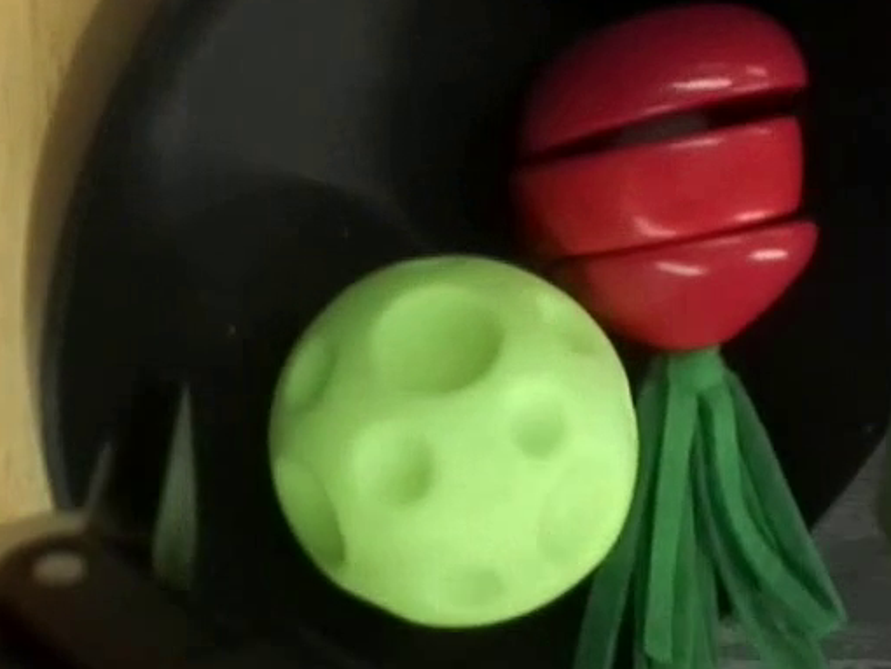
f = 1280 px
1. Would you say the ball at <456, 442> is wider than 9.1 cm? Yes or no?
No.
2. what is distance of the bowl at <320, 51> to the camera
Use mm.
Roughly 223 mm.
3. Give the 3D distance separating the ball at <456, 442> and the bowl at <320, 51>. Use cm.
Roughly 7.4 cm.
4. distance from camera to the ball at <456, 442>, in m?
Roughly 0.204 m.
